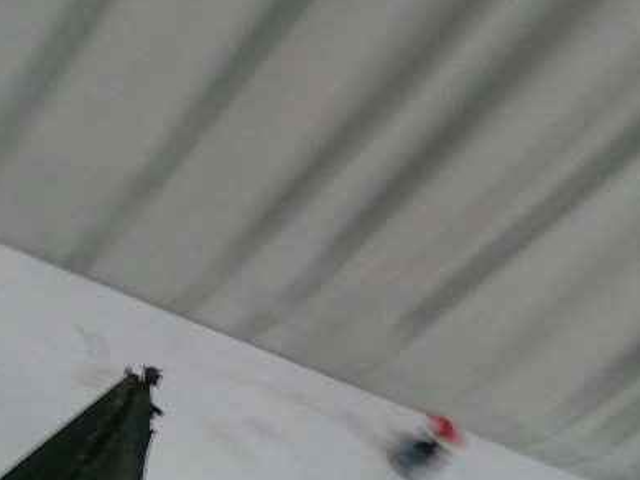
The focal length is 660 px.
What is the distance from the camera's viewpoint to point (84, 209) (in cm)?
58.8

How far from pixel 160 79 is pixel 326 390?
1.361 ft

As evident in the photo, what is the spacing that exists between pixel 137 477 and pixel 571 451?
100.6 centimetres

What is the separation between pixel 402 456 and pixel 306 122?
0.420 m

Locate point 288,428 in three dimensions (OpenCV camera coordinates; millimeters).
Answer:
(-32, 191, 667)

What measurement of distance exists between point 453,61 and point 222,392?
1.239ft

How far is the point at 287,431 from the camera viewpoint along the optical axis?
2.164 feet

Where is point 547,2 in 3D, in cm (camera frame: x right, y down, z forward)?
(19.3, -20.2, 55.1)

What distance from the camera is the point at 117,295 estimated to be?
655mm

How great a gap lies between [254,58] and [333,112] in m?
0.083

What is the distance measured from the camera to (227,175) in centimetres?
58.7

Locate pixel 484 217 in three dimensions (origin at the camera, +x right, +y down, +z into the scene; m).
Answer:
(0.169, -0.023, 0.672)

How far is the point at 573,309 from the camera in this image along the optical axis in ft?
2.590

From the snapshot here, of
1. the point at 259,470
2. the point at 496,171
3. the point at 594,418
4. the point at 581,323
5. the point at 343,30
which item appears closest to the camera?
the point at 343,30

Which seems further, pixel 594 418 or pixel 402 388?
pixel 594 418

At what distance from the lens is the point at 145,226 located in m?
0.607

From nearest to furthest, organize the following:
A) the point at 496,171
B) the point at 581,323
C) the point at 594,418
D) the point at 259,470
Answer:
1. the point at 259,470
2. the point at 496,171
3. the point at 581,323
4. the point at 594,418

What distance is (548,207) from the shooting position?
68.4cm

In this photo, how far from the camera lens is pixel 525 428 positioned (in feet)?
3.014

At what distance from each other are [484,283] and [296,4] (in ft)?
1.242

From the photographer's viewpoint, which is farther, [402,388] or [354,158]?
[402,388]

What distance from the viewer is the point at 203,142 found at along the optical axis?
1.850 feet
